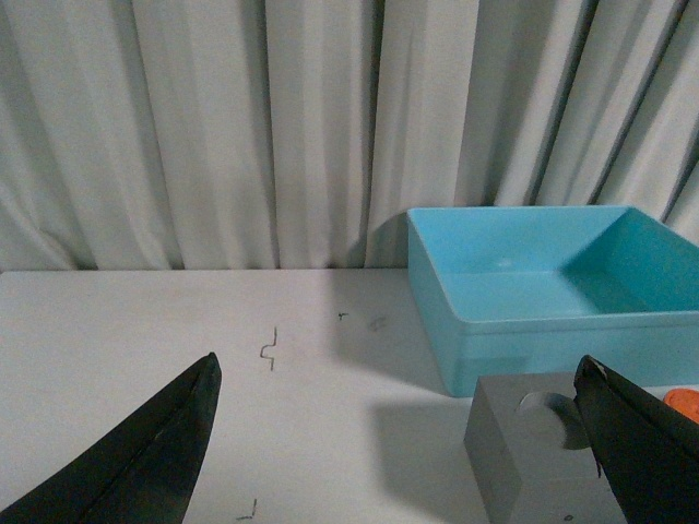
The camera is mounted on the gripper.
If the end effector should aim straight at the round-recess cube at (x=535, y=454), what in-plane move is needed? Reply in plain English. Jog 11.2 cm to the right and 17.5 cm down.
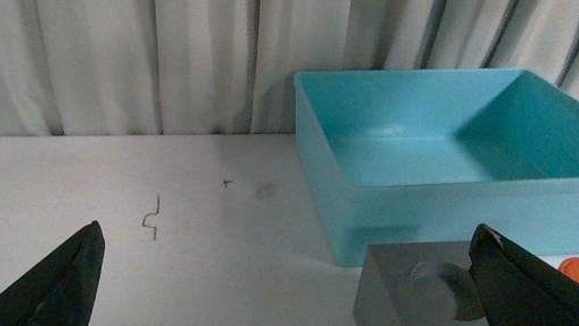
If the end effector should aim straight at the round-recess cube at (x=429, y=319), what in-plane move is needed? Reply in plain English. Jog 11.4 cm to the right and 17.5 cm down.
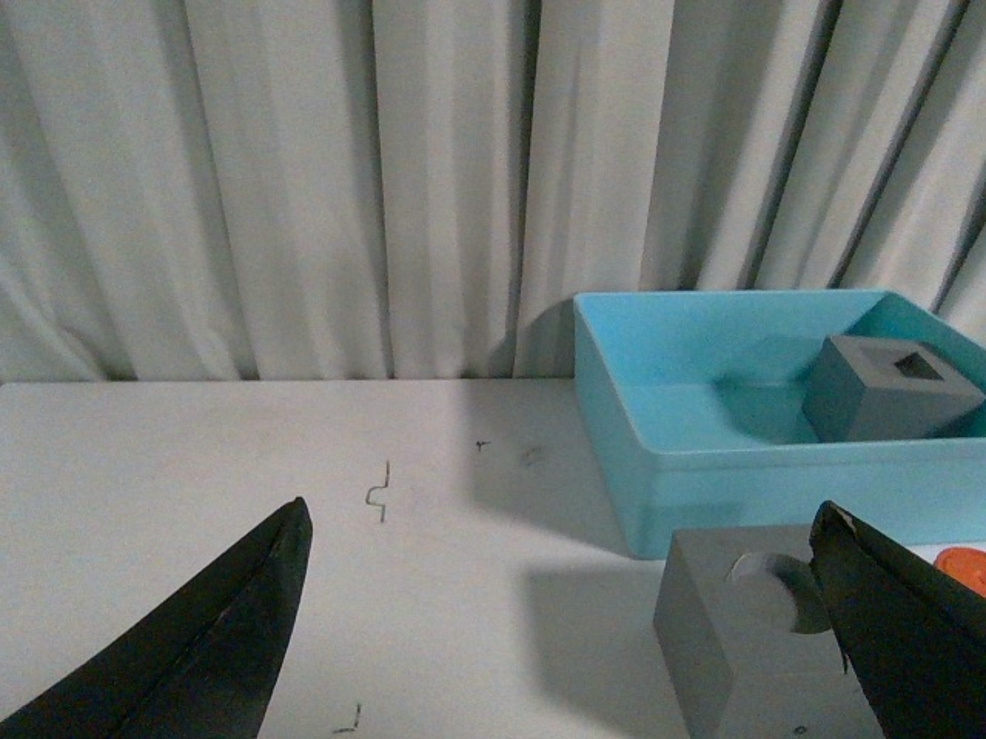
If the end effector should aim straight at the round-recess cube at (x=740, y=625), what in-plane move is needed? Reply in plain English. Jog 10.8 cm to the right and 17.5 cm down.
